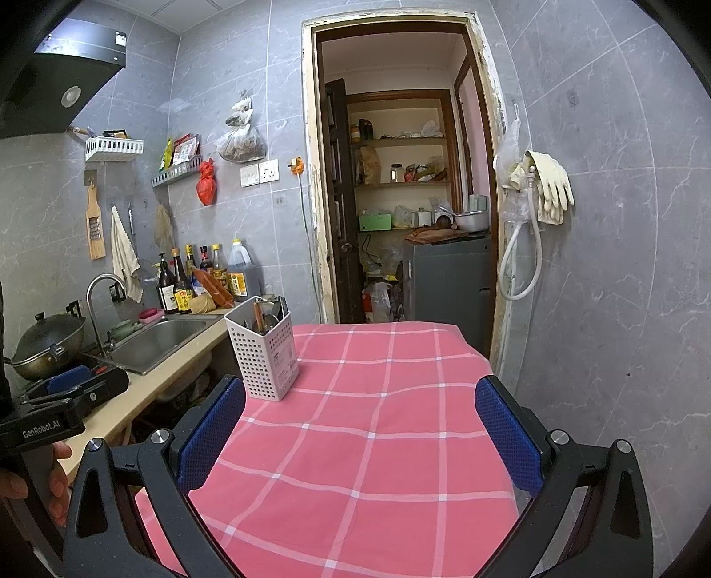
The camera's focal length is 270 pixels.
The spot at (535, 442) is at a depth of 6.3cm.
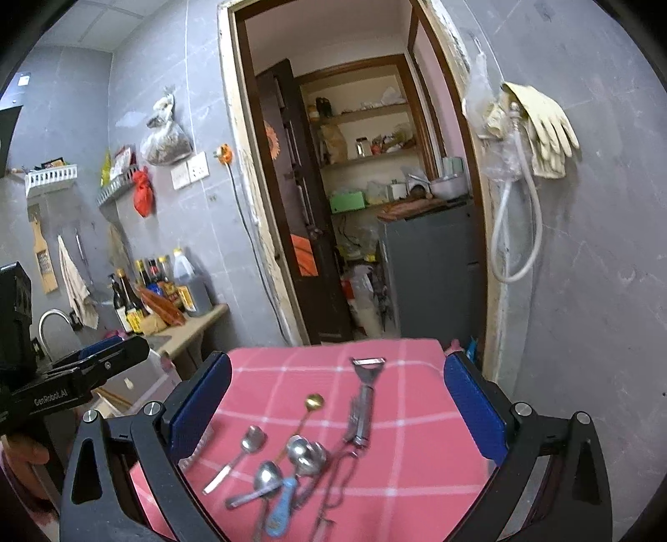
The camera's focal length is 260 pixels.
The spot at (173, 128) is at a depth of 62.7cm.
